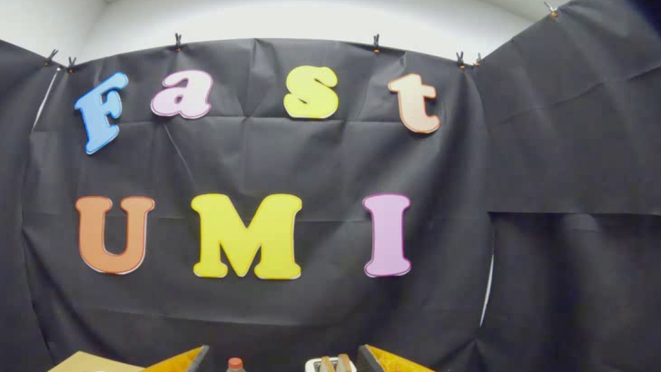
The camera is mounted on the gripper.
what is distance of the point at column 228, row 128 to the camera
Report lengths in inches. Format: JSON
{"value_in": 37.5}
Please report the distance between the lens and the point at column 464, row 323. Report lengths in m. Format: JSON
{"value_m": 0.860}
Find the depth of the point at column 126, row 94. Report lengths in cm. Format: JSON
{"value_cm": 91.4}
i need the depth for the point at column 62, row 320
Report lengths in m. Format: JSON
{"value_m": 0.623}
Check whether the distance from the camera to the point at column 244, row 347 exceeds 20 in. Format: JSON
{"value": true}
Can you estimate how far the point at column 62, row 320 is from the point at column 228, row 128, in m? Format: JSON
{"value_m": 1.079}
